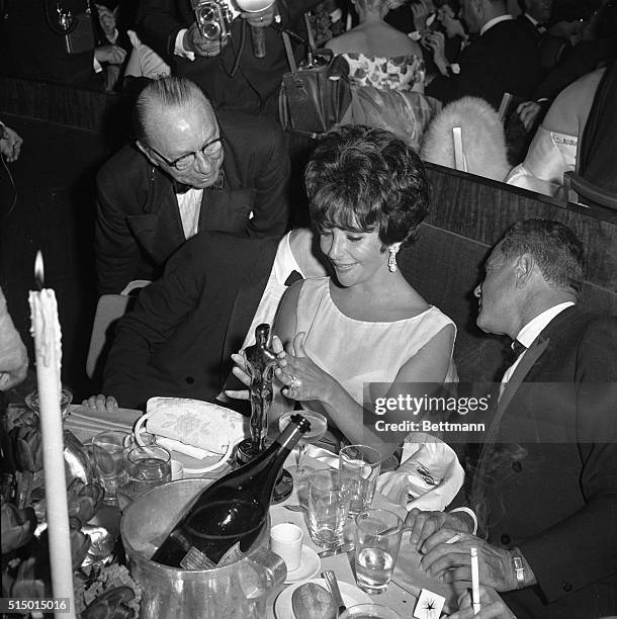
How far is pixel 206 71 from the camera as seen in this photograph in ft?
11.8

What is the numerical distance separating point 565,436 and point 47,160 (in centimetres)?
333

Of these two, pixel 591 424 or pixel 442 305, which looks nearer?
pixel 591 424

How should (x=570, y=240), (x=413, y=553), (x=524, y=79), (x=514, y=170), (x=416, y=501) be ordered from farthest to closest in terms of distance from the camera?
(x=524, y=79), (x=514, y=170), (x=570, y=240), (x=416, y=501), (x=413, y=553)

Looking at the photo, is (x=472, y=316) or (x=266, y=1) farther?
(x=266, y=1)

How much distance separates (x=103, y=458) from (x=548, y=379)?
104 cm

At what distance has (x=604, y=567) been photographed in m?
1.69

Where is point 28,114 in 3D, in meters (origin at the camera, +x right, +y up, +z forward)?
(-1.51, 1.05, 4.23)

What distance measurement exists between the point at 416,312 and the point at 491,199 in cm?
54

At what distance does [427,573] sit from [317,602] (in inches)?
10.4

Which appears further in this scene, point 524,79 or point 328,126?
point 524,79

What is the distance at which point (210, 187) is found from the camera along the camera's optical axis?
2.98m

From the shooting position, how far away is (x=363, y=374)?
7.34 feet

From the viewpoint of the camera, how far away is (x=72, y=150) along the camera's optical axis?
4109 mm

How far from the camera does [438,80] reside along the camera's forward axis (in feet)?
15.4

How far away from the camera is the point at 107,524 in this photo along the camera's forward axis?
1393mm

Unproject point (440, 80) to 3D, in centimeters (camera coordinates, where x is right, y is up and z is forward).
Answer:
(79, 137, 466)

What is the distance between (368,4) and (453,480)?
2988 millimetres

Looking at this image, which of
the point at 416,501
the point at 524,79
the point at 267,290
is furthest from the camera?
the point at 524,79

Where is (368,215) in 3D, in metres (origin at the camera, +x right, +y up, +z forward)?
(0.16, 0.25, 2.09)

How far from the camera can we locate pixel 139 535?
110 cm

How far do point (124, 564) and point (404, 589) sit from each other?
47cm

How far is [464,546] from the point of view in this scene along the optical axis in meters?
1.48
